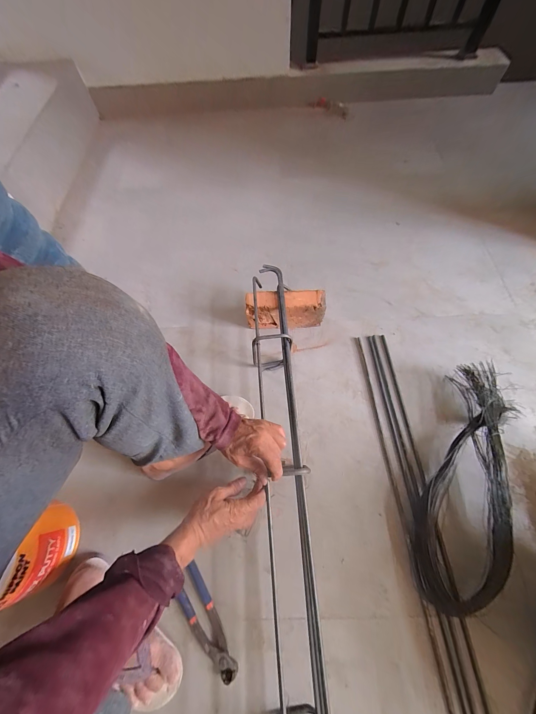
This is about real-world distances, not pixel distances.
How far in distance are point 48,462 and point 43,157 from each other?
1.132 m

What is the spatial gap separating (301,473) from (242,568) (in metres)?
0.236

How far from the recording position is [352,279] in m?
0.760

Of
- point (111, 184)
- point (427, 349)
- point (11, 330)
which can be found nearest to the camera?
point (11, 330)

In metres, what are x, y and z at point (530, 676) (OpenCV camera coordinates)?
(0.421, 0.510, 0.413)

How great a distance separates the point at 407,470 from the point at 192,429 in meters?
0.455

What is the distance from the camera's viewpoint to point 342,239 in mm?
852

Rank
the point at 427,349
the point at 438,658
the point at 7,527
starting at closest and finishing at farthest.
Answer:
the point at 7,527, the point at 438,658, the point at 427,349

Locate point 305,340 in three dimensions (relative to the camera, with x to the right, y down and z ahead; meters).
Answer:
(0.101, -0.045, 0.680)

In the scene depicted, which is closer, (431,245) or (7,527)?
(7,527)

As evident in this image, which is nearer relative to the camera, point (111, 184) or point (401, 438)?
point (401, 438)

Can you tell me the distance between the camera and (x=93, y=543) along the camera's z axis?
511 mm

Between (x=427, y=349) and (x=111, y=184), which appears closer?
(x=427, y=349)

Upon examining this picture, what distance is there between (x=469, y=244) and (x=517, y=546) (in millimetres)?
826

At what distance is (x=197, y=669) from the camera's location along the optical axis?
0.438 meters

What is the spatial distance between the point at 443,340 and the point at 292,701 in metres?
0.772

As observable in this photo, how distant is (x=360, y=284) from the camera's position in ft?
2.478

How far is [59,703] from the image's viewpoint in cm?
20.5

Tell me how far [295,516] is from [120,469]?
38.8cm

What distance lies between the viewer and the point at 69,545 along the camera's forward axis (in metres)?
0.494

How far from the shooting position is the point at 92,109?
94.0cm

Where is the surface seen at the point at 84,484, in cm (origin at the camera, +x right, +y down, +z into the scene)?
(-39.2, 27.4, 55.5)

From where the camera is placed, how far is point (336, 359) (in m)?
0.658
